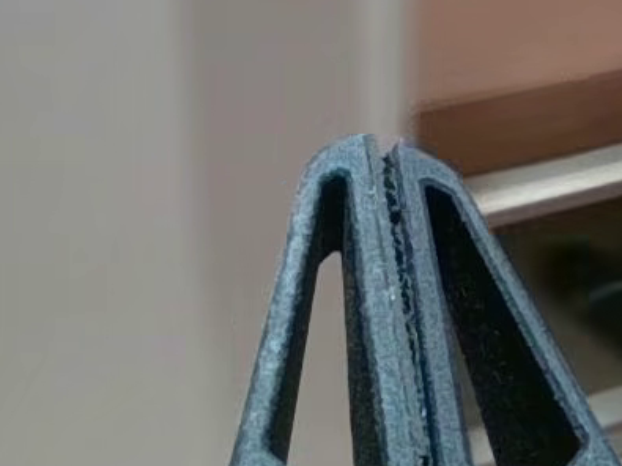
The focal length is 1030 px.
Q: I want to know how far pixel <584, 225> is from the camera. Roughly is fine.
A: 1389 mm
Q: What distance separates pixel <194, 370> from the camera? Roughly is fine.
A: 641 mm
Q: quick q: pixel <525, 82> farther from cam than pixel <126, 158>? Answer yes or no.
A: yes
Q: farther from camera: pixel <438, 14> or pixel <82, 292>?
A: pixel <438, 14>
